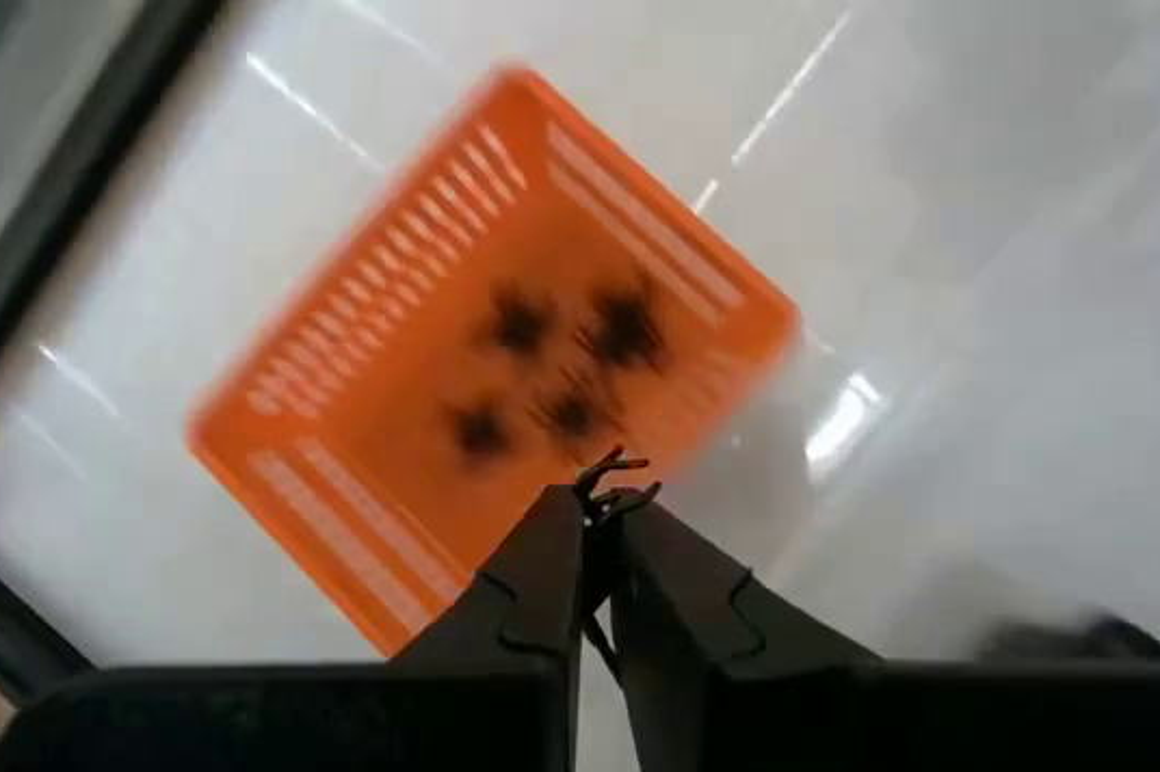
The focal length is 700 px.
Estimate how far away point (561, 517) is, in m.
0.09
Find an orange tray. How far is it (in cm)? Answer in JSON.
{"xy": [535, 323], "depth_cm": 25.0}
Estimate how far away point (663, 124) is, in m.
0.25
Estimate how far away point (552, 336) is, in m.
0.25
